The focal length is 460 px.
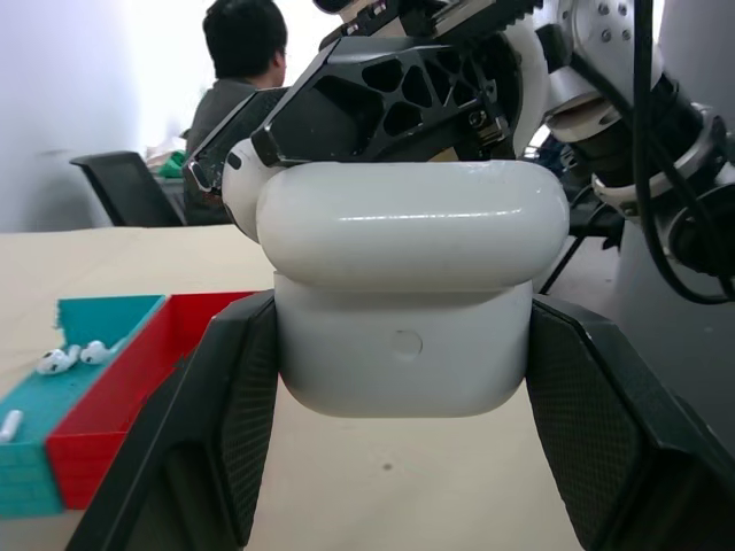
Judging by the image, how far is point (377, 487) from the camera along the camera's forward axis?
209mm

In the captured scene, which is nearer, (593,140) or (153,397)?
(153,397)

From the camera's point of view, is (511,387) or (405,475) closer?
(511,387)

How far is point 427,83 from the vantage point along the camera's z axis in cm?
10.2

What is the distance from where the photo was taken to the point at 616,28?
0.653 feet

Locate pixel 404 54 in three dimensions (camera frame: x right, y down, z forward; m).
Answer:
(0.009, -0.049, 0.099)

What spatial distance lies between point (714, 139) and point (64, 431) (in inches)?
14.19

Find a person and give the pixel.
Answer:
[241,69]

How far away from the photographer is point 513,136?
0.138 m

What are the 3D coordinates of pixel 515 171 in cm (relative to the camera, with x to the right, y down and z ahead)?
(2.6, -1.8, 7.6)

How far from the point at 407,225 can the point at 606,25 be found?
0.192 m

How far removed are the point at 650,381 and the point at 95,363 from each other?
1.101 ft

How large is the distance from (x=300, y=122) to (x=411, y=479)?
0.183 meters

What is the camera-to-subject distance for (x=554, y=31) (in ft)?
0.523

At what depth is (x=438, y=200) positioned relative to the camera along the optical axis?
7.2 centimetres

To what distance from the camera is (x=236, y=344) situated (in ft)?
0.240

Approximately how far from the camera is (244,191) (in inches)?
3.47

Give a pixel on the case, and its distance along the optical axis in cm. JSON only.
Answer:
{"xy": [402, 344], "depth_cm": 8.3}
